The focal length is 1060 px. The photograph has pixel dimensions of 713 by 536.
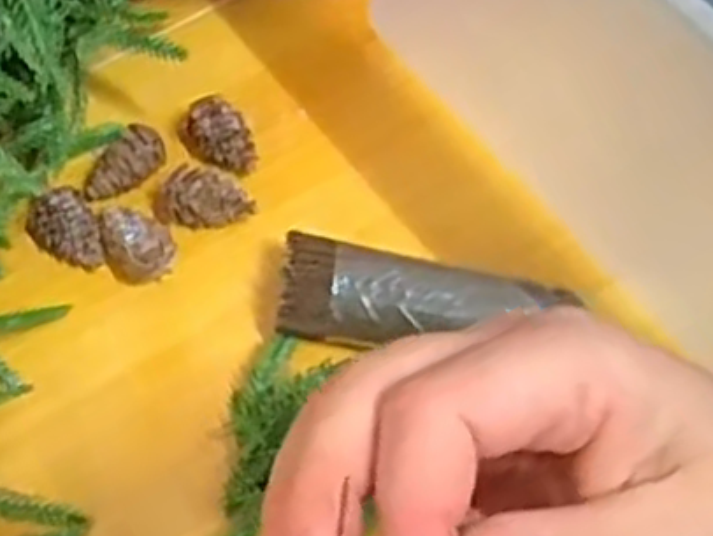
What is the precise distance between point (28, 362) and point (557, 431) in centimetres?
25.1

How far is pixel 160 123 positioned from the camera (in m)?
0.447

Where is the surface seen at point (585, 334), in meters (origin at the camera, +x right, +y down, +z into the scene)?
(0.042, 0.012, 0.208)

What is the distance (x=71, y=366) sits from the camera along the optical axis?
15.74 inches

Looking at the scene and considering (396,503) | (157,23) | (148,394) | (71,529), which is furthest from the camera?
(157,23)

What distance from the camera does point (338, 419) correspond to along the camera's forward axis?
0.197 metres

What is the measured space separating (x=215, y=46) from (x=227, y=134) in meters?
0.060

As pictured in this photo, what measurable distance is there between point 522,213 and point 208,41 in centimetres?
15.6

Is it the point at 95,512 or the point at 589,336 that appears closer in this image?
the point at 589,336

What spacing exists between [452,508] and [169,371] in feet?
0.776

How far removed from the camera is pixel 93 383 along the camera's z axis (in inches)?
15.77

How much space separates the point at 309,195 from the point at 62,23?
0.391 feet

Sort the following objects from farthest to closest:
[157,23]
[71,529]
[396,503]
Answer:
[157,23] > [71,529] > [396,503]

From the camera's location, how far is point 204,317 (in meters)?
0.411

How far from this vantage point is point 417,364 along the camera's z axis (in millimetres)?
202

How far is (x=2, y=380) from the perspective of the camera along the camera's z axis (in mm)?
383

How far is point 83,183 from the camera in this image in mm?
422

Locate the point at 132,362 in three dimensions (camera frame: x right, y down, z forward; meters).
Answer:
(-0.086, 0.037, 0.405)

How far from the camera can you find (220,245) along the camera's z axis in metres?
0.418

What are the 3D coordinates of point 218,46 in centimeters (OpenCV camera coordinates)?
(-6.1, -9.8, 46.5)

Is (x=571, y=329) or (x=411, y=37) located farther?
(x=411, y=37)
